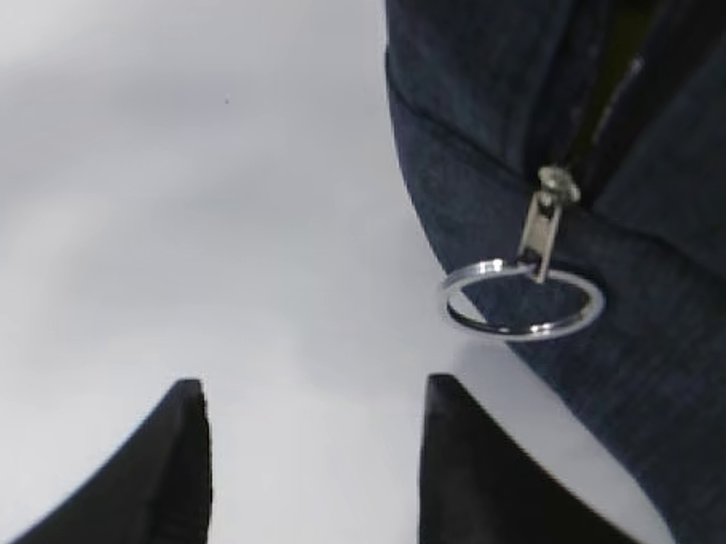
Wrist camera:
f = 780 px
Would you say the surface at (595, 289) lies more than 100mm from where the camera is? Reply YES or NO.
YES.

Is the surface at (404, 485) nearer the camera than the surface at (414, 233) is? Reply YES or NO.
YES.

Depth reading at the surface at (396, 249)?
About 232mm.

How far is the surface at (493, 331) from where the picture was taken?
About 181mm.

